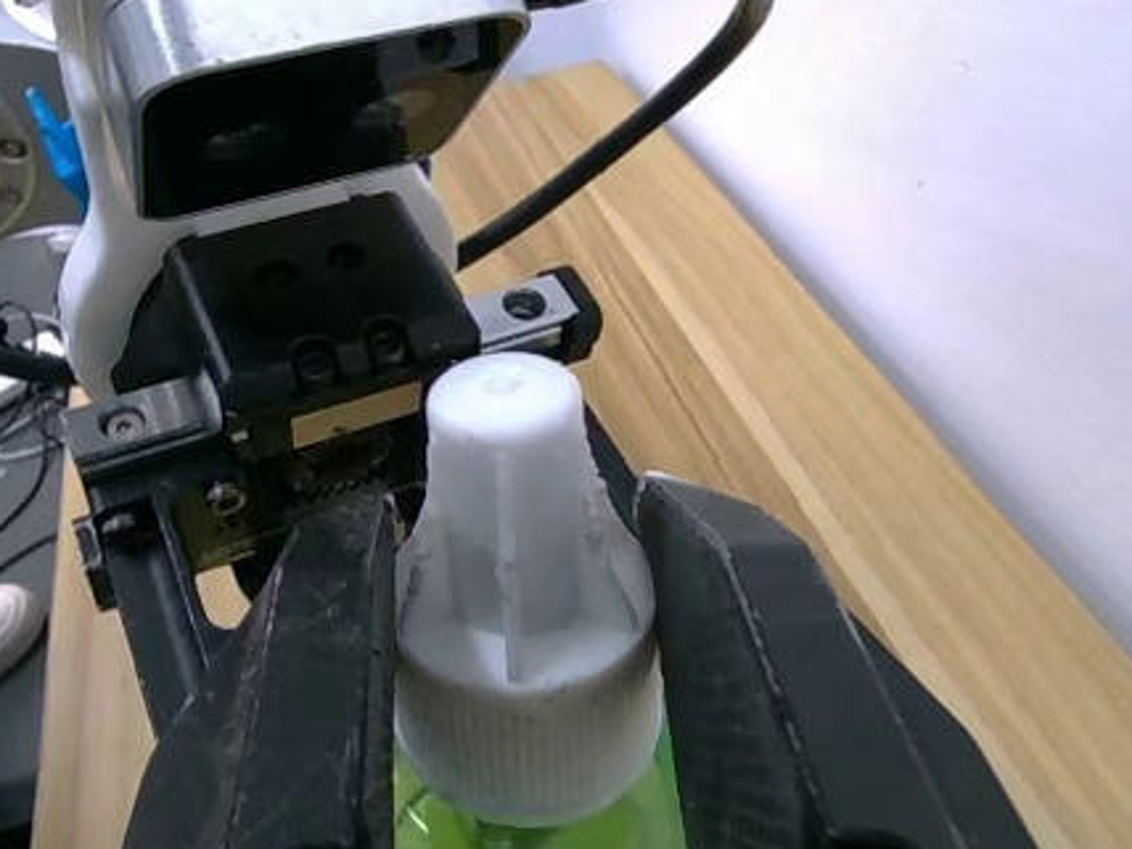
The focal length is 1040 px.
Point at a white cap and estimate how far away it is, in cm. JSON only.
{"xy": [527, 683], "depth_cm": 8.8}
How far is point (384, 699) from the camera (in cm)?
6.9
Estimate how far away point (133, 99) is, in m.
0.093
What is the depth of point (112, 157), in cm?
12.3
